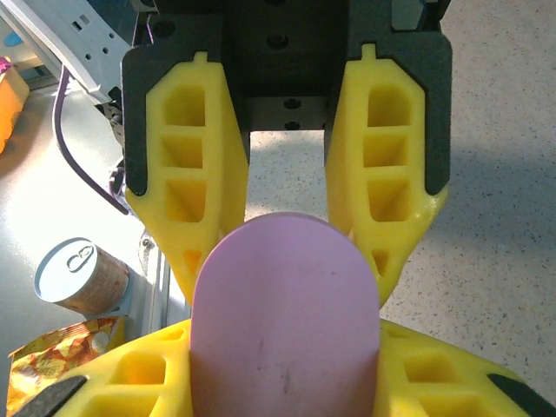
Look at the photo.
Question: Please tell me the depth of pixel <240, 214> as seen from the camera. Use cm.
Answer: 11.5cm.

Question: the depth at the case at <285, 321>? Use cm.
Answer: 6.9cm.

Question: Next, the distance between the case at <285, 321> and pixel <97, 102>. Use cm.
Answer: 38.2cm.

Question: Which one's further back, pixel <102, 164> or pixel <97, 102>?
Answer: Pixel <102, 164>.

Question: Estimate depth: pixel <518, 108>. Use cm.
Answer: 43.6cm.

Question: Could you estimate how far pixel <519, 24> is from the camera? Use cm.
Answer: 51.6cm.

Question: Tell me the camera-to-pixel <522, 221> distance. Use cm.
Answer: 35.8cm.

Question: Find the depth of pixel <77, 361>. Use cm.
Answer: 35.4cm.

